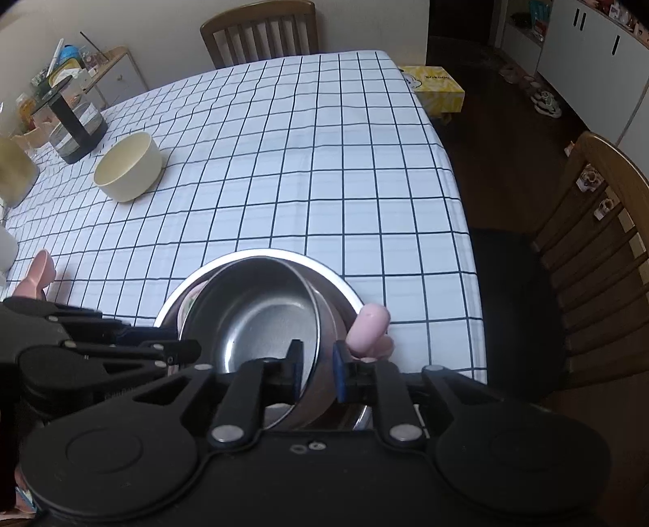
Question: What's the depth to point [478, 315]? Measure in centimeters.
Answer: About 25.5cm from the camera.

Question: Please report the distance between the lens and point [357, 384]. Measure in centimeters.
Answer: That's 9.4cm.

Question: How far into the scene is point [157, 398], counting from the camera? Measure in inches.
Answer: About 2.8in from the camera.

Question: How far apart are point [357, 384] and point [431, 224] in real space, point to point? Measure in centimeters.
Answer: Around 25.1cm.

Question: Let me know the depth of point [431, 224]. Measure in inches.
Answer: I'd say 11.9in.

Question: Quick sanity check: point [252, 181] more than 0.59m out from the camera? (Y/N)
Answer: N

